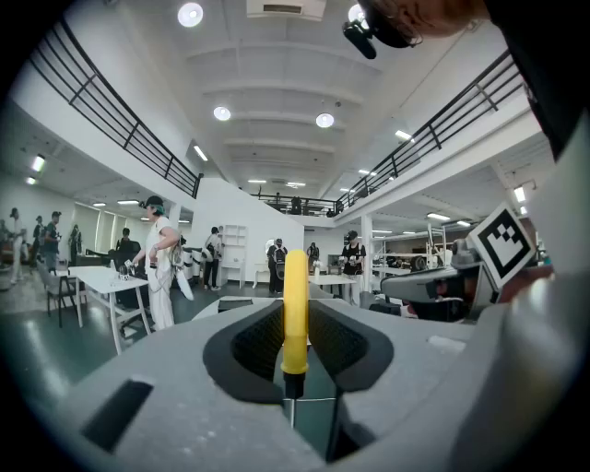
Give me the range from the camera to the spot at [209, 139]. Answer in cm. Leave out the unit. 462.9
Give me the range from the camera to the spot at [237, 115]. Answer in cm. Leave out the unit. 440.2
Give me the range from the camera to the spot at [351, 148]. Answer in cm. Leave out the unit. 548.4
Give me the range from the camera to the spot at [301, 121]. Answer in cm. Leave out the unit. 487.7
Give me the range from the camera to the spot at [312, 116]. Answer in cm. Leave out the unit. 464.3
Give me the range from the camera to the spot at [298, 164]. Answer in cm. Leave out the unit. 761.5
